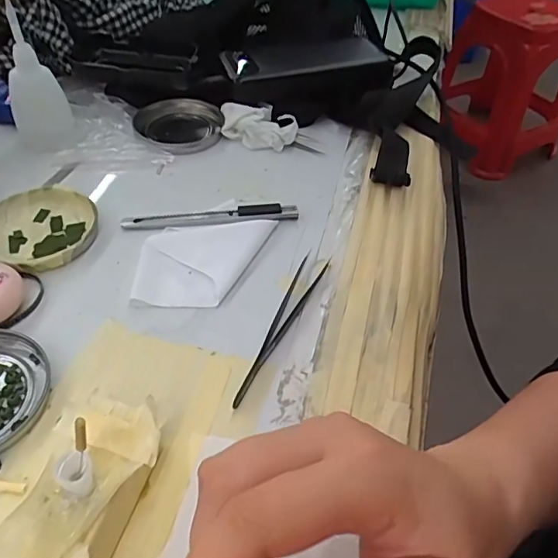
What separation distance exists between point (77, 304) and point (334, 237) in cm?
18.0

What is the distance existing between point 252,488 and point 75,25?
0.491 m

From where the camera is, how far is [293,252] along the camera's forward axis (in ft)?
1.197

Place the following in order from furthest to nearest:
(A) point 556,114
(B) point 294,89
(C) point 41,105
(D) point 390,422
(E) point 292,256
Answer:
(A) point 556,114 > (B) point 294,89 > (C) point 41,105 > (E) point 292,256 > (D) point 390,422

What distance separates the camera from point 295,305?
33.0cm

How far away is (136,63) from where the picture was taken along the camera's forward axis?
0.484 metres

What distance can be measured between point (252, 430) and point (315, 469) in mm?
119

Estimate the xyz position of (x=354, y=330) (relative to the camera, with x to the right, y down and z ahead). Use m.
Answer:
(0.046, 0.031, 0.317)

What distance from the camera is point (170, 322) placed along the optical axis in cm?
32.0

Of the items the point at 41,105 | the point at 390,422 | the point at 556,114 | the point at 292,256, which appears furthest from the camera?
the point at 556,114

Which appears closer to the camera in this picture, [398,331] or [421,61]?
[398,331]

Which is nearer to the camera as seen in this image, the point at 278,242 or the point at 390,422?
the point at 390,422

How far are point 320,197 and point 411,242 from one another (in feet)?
0.274

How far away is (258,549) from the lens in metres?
0.141

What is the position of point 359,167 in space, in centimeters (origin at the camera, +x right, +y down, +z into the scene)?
(6.8, -9.4, 44.0)

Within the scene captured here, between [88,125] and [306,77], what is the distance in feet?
0.641

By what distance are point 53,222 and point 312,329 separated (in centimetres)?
20.6

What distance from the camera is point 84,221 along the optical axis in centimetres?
37.5

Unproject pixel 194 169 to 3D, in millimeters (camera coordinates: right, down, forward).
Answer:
(-69, -90, 427)

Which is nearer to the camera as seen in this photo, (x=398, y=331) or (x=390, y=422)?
(x=390, y=422)

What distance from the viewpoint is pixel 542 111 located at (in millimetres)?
1906

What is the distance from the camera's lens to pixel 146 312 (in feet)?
1.061

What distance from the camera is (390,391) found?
0.292 meters
